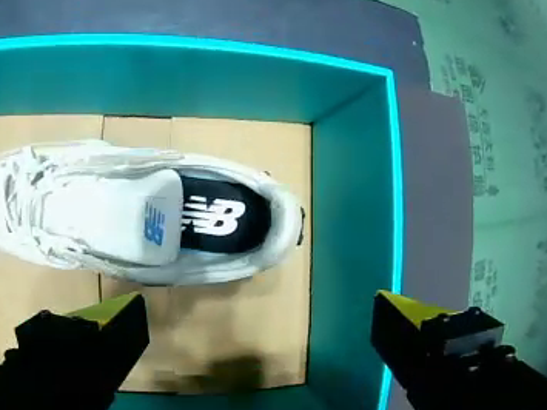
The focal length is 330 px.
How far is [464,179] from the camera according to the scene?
16.43 inches

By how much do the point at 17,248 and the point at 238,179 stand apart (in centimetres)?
18.0

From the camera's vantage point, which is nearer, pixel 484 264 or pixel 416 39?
pixel 416 39

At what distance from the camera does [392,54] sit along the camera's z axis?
4.366 feet

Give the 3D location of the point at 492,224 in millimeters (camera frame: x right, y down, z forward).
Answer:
(1228, 130, 1535)

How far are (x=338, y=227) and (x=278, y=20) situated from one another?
3.777ft

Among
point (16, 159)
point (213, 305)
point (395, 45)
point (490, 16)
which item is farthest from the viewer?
point (490, 16)

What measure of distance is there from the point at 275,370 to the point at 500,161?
1879mm

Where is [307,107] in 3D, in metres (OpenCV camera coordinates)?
(0.030, -0.085, 0.276)

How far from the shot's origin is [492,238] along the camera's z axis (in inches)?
60.38

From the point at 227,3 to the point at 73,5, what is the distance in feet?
3.292

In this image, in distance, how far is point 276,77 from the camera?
0.702 ft

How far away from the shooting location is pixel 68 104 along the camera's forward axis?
230 mm

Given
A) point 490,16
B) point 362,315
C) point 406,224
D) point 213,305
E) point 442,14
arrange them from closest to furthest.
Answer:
point 362,315
point 213,305
point 406,224
point 442,14
point 490,16

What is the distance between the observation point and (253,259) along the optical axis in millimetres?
213

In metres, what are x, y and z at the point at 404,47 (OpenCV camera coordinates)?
(0.646, -0.753, 1.362)

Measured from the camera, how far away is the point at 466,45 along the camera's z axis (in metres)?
1.533

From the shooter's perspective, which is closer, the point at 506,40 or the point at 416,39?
the point at 416,39

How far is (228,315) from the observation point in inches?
11.98

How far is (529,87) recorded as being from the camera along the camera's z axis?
5.802 ft

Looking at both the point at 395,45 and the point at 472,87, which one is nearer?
the point at 395,45

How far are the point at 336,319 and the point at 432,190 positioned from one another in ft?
0.747

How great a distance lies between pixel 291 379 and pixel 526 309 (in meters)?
2.290
